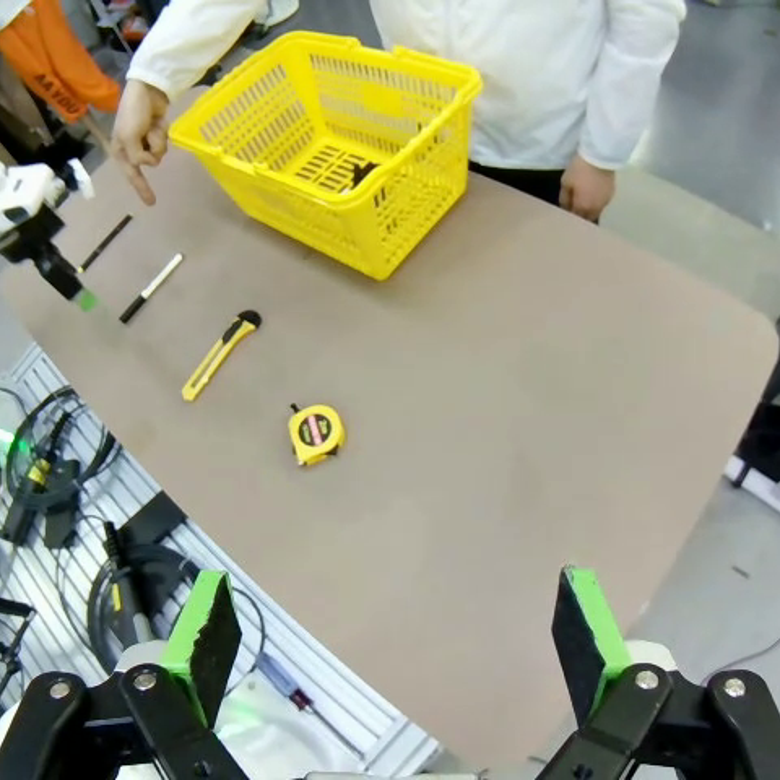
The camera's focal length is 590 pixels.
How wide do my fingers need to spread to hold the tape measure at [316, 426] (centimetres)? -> 6.1
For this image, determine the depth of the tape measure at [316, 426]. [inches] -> 25.5
